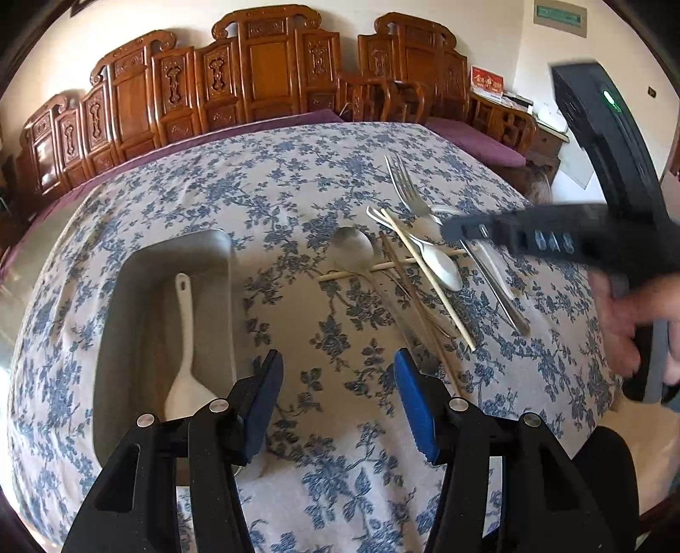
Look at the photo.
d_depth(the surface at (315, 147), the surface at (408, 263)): 20.4cm
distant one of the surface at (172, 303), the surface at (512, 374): The surface at (172, 303)
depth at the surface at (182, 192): 36.9cm
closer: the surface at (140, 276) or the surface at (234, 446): The surface at (234, 446)
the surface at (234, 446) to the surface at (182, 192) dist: 44.1cm
